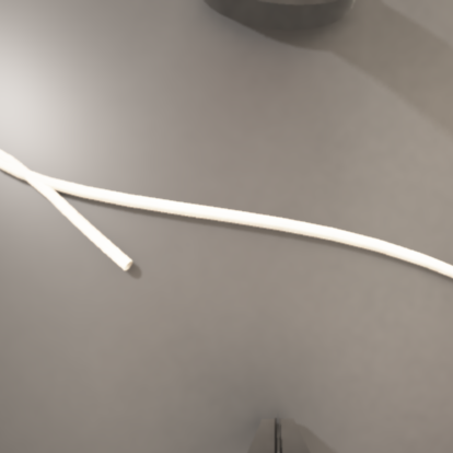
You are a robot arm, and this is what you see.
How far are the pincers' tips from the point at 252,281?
50 mm

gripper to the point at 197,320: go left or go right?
left

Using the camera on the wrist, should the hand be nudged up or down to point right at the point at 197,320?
up

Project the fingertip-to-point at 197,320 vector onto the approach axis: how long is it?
9 mm

